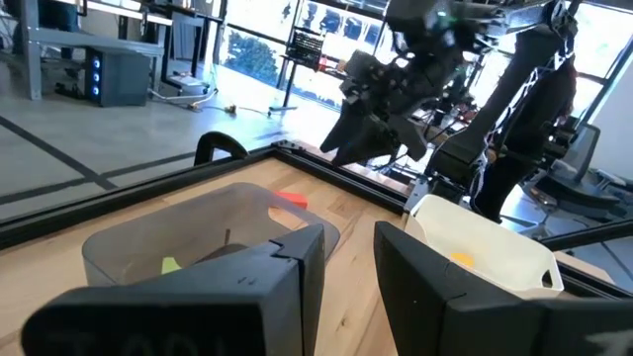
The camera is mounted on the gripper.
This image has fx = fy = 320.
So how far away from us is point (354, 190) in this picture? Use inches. Roughly 25.2 in.
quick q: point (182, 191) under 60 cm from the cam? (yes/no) Yes.
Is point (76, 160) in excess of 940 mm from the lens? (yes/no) Yes.
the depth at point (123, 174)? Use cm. Roughly 189.0 cm.
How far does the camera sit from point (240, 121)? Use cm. Roughly 343.1 cm.
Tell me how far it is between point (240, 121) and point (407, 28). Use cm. Roughly 326.1 cm.
